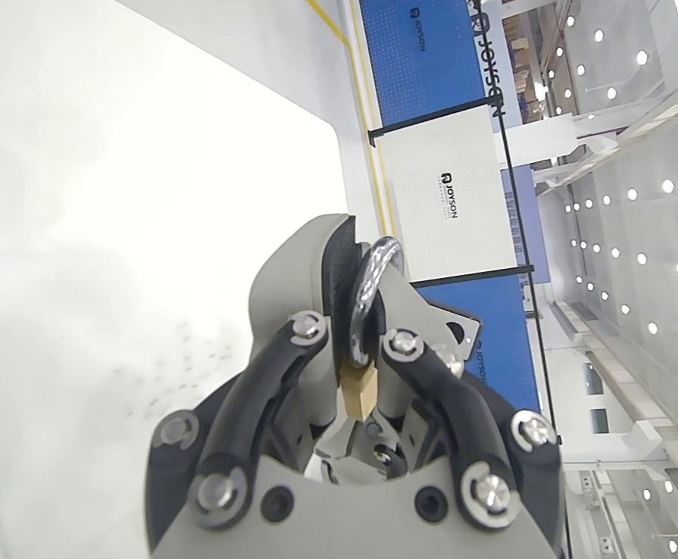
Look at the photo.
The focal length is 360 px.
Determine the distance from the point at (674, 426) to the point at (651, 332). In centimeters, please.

151.6 centimeters.

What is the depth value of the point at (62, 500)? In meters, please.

0.243 meters.

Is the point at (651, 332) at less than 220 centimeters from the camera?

No.

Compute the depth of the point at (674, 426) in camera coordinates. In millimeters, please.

4730 millimeters.

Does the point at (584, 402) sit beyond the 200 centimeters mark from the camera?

Yes.

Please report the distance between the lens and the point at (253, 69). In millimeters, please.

1757 millimeters.

